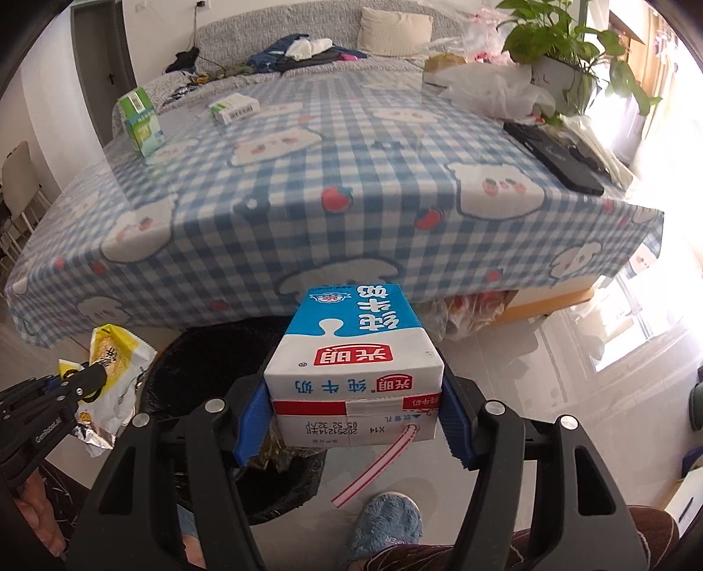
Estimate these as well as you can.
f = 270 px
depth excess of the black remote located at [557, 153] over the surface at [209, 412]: 7.2 in.
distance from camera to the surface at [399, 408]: 3.5 in.
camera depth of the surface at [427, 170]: 8.4 in.
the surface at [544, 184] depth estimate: 8.5 in.
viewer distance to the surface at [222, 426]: 2.6 in.
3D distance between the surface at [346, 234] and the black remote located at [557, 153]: 11.7 in.
